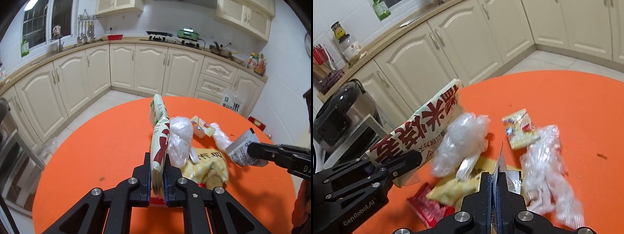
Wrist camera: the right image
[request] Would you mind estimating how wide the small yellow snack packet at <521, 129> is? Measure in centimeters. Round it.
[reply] 3cm
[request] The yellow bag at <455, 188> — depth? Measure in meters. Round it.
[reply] 0.18m
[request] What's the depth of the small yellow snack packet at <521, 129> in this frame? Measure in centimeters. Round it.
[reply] 21cm
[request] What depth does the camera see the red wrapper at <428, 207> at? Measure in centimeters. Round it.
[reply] 19cm
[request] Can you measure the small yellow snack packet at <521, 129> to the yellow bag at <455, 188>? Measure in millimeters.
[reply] 93mm
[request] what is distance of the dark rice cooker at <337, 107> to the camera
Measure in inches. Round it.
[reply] 20in
